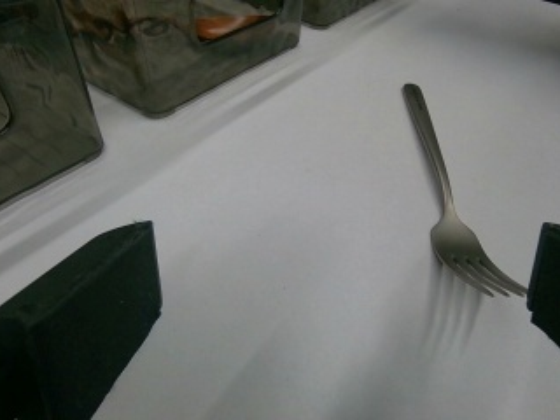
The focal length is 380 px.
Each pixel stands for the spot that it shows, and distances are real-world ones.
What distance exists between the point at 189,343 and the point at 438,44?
1.054 ft

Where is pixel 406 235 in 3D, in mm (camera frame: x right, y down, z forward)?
(60, 12, 176)

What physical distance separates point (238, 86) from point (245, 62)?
0.77 inches

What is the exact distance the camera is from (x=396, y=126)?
0.24m

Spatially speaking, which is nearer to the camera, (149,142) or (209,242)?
(209,242)

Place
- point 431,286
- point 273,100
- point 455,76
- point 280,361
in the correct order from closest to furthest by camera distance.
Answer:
1. point 280,361
2. point 431,286
3. point 273,100
4. point 455,76

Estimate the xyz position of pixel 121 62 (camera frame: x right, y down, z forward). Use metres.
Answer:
(-0.083, -0.078, 0.208)

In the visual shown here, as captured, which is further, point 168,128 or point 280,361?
point 168,128

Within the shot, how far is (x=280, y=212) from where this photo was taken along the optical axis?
7.14 inches

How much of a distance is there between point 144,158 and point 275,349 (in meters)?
0.12

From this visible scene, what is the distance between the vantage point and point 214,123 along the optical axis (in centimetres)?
22.6

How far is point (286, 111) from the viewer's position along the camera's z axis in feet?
0.79

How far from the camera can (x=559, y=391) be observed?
0.13 metres

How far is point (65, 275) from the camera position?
0.07m

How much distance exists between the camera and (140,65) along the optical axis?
20.1 cm

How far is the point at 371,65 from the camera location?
0.29 metres

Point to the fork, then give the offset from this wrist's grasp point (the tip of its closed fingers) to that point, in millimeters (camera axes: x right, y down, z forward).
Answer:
(441,184), offset (69, -21, 86)

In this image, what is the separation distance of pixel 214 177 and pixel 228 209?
0.076 ft
